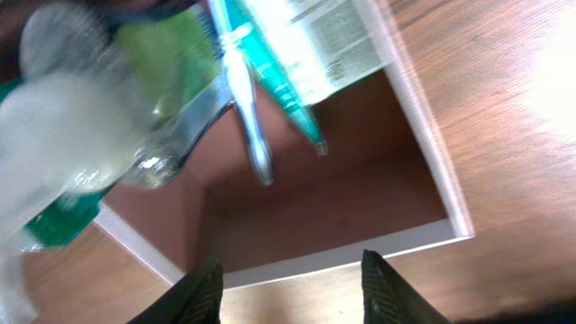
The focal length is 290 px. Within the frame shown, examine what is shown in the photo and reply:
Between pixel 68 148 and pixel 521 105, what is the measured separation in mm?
238

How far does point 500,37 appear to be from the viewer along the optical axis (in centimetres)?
16.3

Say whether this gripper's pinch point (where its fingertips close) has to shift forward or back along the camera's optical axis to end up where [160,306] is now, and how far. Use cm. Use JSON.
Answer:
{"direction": "back", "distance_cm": 3.3}

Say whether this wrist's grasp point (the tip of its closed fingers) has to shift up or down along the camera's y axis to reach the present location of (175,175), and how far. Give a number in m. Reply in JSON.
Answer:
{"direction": "up", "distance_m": 0.028}

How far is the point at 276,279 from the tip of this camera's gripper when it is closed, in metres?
0.092

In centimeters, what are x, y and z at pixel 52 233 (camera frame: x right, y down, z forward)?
(-10.7, 3.3, 13.3)

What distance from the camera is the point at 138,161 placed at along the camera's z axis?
0.126m

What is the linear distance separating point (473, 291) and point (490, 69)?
9.07 inches

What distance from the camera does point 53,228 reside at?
0.436ft

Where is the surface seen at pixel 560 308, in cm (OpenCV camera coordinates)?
(26.7, 14.3, 28.2)

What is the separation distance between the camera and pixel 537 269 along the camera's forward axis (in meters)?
0.259

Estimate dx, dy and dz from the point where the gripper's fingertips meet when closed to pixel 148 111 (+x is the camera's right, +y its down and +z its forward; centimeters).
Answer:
(-5.4, -5.5, 2.1)

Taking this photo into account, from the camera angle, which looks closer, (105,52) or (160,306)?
(160,306)

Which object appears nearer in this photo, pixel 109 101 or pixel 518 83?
pixel 109 101

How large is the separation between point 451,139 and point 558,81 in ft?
0.209

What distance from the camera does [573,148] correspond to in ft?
0.628

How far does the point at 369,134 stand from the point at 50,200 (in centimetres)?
18.3

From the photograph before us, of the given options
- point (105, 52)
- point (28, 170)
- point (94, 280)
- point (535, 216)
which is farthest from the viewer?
point (94, 280)

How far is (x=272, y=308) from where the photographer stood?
38.6 cm

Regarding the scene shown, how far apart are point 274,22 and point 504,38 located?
5.10 inches

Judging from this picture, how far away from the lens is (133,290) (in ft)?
1.423

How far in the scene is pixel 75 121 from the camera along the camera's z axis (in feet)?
0.310

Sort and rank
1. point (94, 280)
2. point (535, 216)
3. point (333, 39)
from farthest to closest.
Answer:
point (94, 280), point (535, 216), point (333, 39)

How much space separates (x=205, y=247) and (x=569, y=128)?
0.273 metres

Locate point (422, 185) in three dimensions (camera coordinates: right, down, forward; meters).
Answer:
(0.081, 0.015, 0.171)

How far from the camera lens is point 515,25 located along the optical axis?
15.9cm

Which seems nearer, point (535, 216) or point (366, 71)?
point (366, 71)
